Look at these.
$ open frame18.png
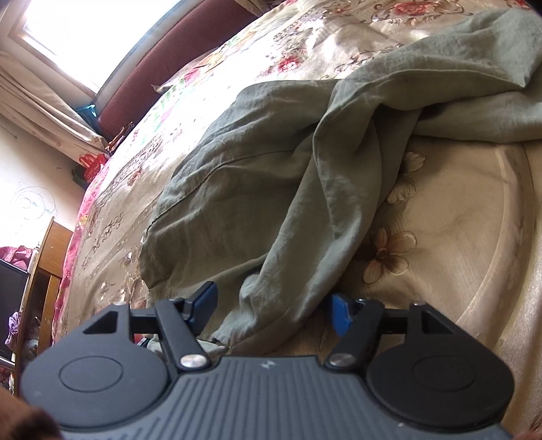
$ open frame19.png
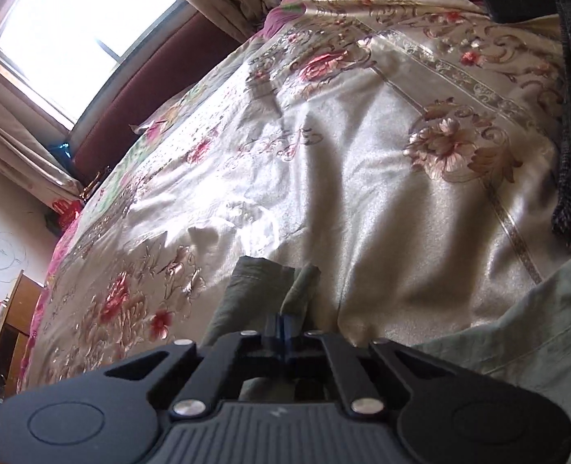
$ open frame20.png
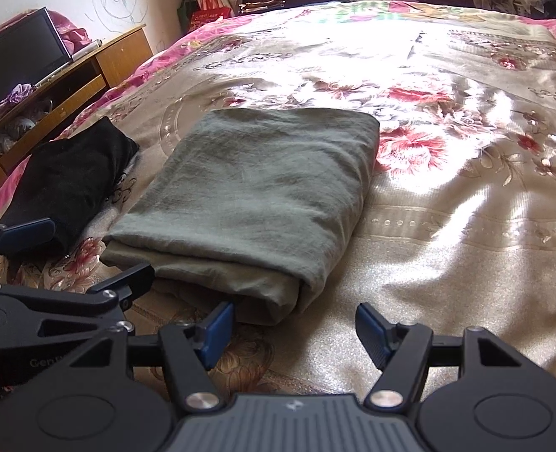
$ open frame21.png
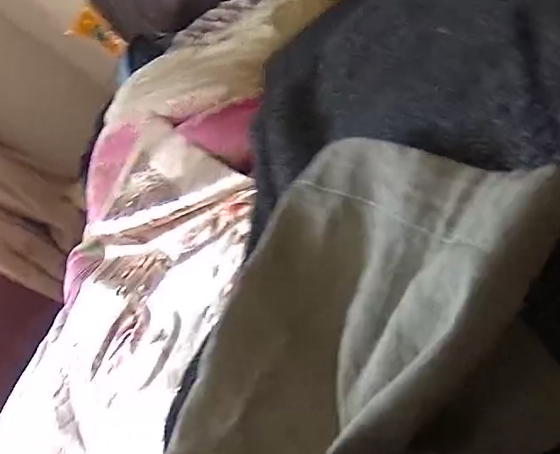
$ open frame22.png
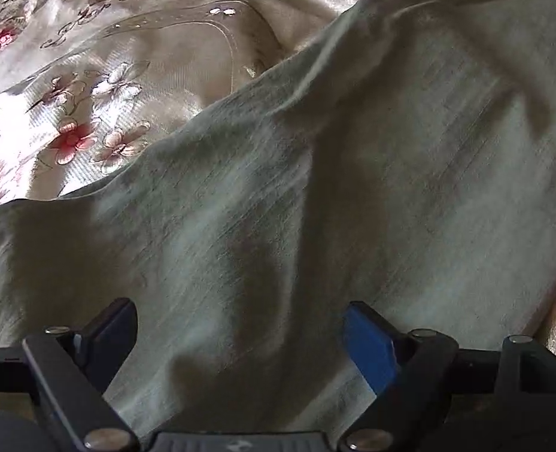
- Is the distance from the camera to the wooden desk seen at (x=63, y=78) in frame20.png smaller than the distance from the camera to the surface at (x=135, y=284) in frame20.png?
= no
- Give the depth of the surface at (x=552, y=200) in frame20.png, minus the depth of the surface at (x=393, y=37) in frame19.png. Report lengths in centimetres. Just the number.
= -10.3
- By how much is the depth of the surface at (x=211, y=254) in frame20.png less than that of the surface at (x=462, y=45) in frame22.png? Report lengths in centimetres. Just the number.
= 2.7
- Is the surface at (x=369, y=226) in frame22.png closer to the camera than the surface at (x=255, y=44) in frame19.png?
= yes
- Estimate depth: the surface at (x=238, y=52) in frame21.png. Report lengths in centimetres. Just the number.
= 67.1
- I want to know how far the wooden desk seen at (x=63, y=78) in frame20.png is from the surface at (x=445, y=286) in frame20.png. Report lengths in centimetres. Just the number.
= 164.0
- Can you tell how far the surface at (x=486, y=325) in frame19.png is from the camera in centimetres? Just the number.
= 9.9
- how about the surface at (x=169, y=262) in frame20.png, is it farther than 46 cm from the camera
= no
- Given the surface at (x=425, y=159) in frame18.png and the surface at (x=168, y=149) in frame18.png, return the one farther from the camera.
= surface at (x=168, y=149) in frame18.png
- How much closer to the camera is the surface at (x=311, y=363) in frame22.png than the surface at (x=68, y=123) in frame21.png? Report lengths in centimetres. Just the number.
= 212.3
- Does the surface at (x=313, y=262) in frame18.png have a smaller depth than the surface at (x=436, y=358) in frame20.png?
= no
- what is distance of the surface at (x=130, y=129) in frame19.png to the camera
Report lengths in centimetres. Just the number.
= 188.6
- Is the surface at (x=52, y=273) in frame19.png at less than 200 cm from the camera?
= yes
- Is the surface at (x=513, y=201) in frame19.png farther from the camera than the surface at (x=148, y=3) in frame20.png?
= no
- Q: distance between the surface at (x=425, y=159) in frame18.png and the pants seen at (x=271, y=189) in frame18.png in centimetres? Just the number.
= 11.8
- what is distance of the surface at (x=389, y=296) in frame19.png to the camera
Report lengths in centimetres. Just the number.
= 15.8
